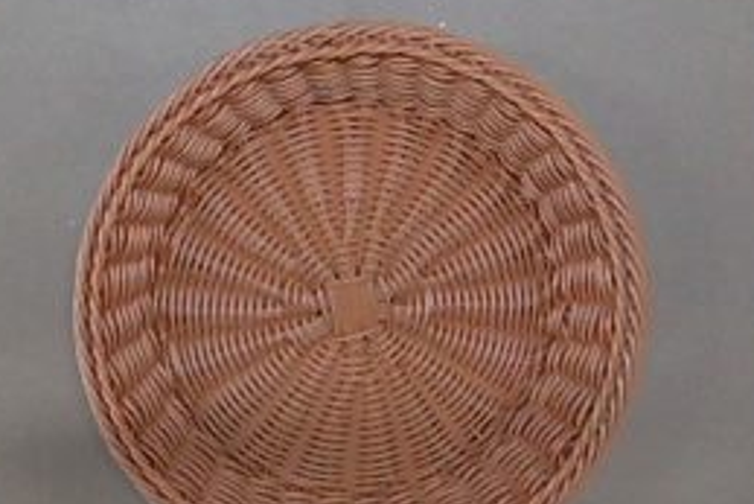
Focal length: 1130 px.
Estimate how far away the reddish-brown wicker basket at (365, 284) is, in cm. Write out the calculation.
True size ≈ 28.9 cm
Edges: (78, 272), (642, 334)
Apparent size = √((642 - 78)² + (334 - 272)²) = 567 px
Depth = focal length × true size / apparent size = 1130 × 28.9 / 567 = 57.6 cm
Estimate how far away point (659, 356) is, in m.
0.637
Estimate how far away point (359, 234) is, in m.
0.613
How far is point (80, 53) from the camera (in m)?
0.610
